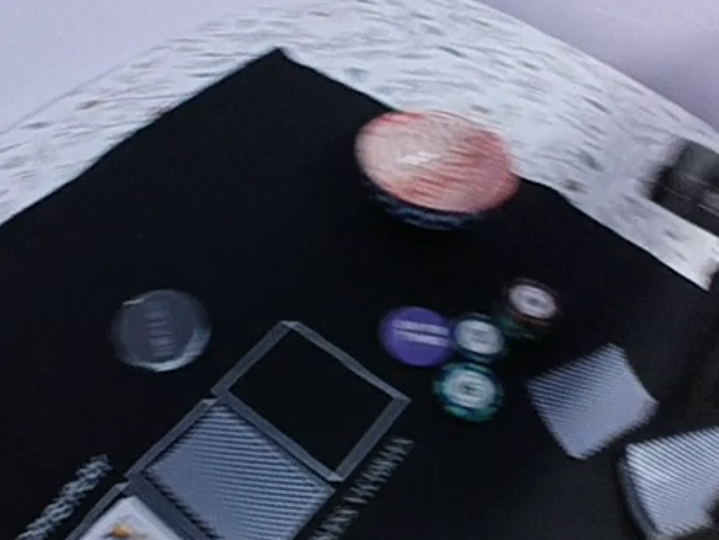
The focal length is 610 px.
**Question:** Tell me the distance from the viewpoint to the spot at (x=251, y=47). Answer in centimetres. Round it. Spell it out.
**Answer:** sixty-three centimetres

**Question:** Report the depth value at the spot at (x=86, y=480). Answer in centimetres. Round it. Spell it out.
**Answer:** thirty-two centimetres

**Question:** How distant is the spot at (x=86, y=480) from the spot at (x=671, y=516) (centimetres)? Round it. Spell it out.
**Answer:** thirty-six centimetres

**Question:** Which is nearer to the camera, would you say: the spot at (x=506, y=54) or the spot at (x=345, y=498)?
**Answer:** the spot at (x=345, y=498)

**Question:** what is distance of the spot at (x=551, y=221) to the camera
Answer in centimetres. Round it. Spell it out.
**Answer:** forty-nine centimetres

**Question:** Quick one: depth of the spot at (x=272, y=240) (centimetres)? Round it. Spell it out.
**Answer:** forty-five centimetres

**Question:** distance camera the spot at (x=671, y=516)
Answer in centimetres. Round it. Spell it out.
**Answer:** thirty-one centimetres

